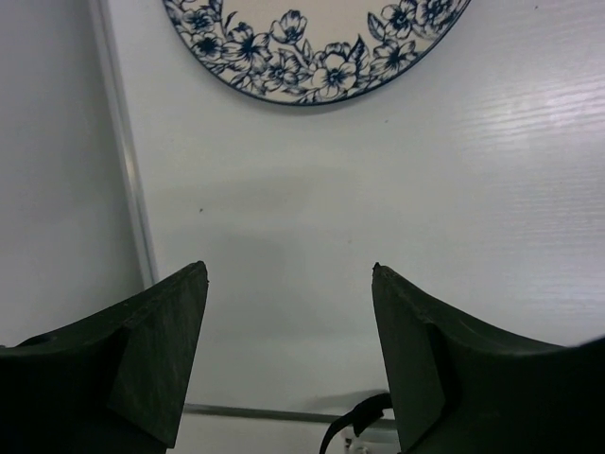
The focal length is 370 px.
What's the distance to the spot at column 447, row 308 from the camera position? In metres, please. 0.097 metres
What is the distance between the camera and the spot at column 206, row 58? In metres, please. 0.251 metres
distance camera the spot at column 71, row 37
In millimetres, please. 301 millimetres
